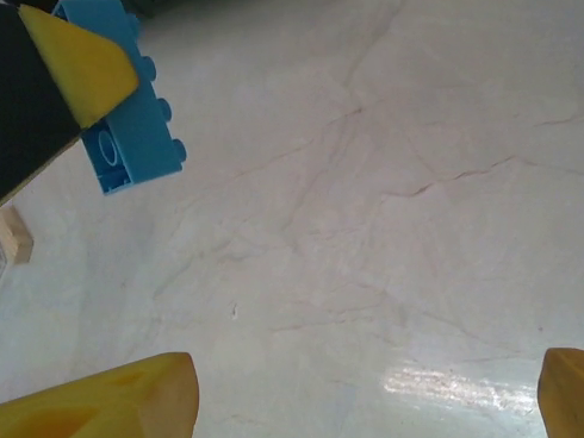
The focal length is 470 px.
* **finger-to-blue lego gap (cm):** 11.9
